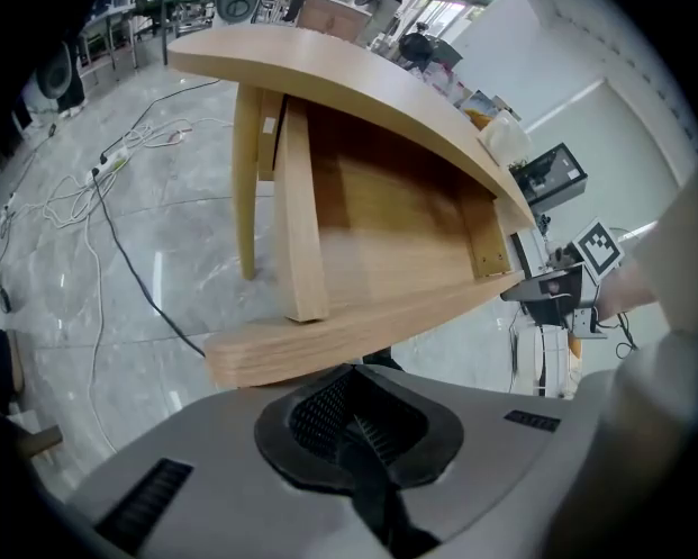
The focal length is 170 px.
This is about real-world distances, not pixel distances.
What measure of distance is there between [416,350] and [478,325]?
56.4 cm

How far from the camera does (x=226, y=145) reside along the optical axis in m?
0.54

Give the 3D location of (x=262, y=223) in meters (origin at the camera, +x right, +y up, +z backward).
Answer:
(-0.291, 0.187, -0.521)

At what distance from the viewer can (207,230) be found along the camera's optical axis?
0.45 m

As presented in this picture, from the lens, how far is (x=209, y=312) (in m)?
0.40

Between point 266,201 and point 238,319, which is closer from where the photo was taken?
point 238,319

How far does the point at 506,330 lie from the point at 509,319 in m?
0.15

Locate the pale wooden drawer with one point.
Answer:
(364,328)

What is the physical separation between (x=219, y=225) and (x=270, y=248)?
192 millimetres

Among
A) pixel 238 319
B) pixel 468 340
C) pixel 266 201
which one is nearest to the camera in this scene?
pixel 238 319

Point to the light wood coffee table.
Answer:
(364, 87)

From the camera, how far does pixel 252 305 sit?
452 mm

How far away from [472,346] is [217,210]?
4.396ft

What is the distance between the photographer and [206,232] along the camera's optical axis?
44.5 cm

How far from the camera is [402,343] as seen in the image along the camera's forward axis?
2.019ft

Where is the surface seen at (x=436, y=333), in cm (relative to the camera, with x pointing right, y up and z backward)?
(39.7, -24.8, -69.9)

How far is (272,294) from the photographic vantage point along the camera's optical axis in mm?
483

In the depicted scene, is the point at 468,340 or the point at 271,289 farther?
the point at 468,340

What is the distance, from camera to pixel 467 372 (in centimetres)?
73.0
